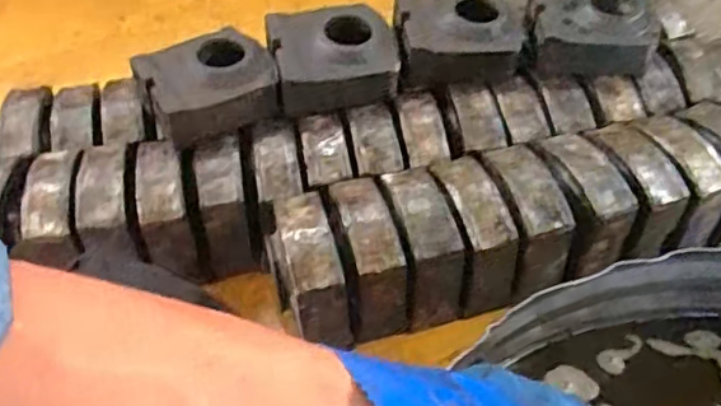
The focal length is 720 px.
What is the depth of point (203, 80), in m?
1.026
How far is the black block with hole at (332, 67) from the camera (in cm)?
110.9
